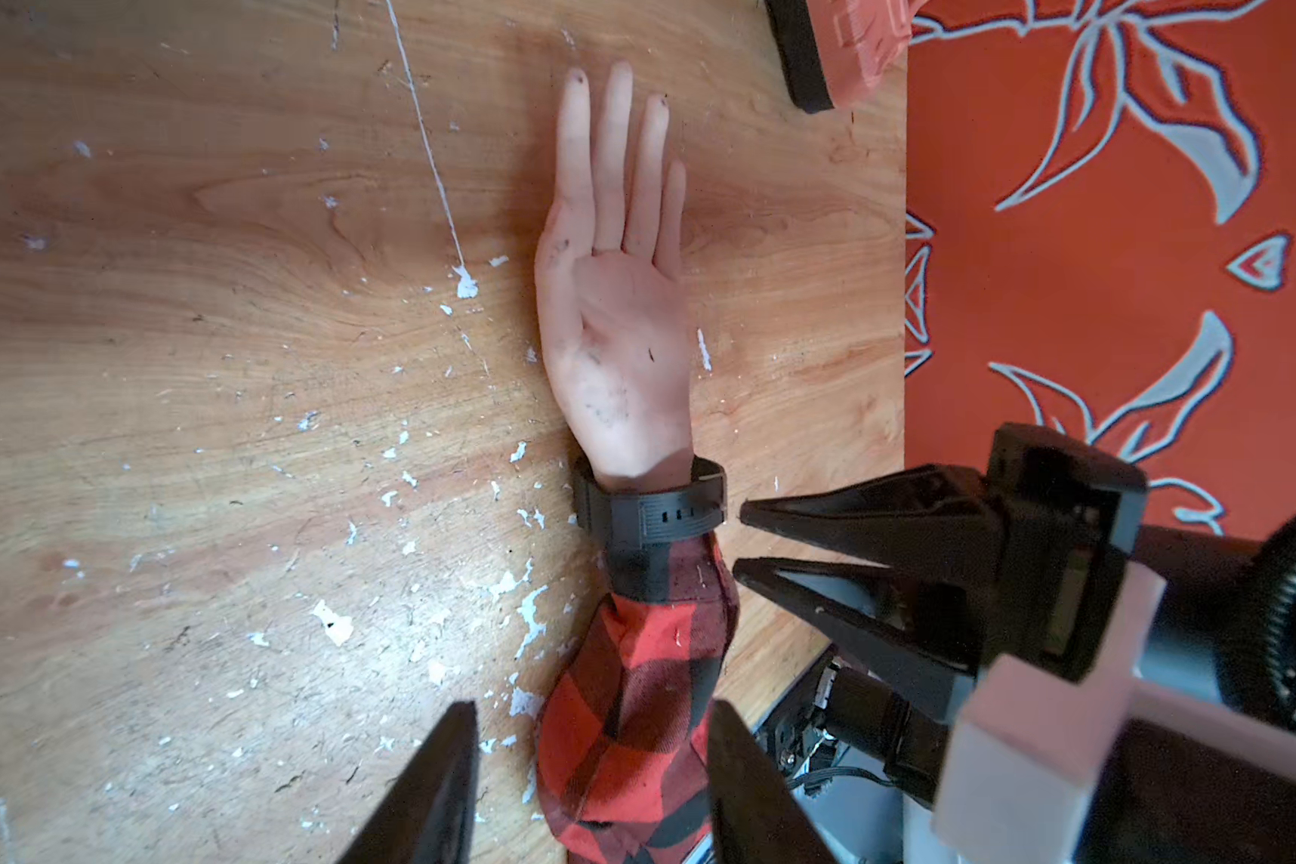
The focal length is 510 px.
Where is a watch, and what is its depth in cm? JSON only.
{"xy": [627, 520], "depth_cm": 23.6}
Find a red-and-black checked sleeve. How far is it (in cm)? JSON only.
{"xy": [621, 722], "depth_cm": 23.8}
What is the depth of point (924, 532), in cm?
16.2
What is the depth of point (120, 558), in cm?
15.6
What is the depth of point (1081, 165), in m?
0.504
